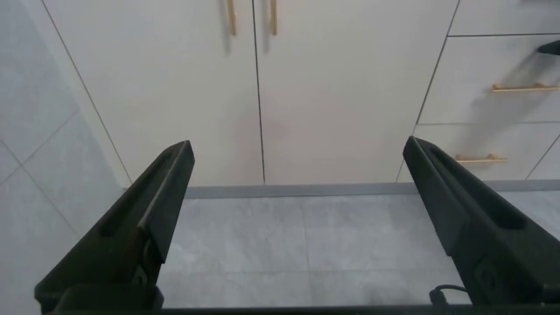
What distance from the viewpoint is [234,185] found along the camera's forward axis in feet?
2.81

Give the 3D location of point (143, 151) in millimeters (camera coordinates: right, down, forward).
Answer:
(-366, -23, 758)

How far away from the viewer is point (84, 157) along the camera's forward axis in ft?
2.21

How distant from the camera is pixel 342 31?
57.2 cm

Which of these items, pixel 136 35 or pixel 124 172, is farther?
pixel 124 172

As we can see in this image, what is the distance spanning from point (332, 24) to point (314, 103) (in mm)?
183

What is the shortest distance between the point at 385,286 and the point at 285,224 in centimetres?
33.0

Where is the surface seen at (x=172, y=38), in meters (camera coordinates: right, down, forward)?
(-0.215, -0.246, 0.569)

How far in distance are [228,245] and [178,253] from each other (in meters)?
0.14

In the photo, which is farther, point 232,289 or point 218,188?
point 218,188

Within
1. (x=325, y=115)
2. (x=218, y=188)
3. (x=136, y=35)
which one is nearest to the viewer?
(x=136, y=35)

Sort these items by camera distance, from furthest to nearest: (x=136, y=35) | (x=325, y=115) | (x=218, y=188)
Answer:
(x=218, y=188) > (x=325, y=115) > (x=136, y=35)

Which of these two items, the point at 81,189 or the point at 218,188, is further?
the point at 218,188

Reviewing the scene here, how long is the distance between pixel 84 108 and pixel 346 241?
774 mm

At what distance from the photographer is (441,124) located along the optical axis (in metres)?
0.73

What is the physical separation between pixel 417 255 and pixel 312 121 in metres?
0.49

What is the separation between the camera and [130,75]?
2.021 feet

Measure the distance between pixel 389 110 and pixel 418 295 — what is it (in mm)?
477

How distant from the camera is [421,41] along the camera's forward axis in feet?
1.93

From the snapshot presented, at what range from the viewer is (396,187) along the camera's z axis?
95.7cm

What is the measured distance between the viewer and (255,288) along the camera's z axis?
727mm

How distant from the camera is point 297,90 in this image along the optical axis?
0.66 m

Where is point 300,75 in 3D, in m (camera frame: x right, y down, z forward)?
(0.049, -0.190, 0.633)
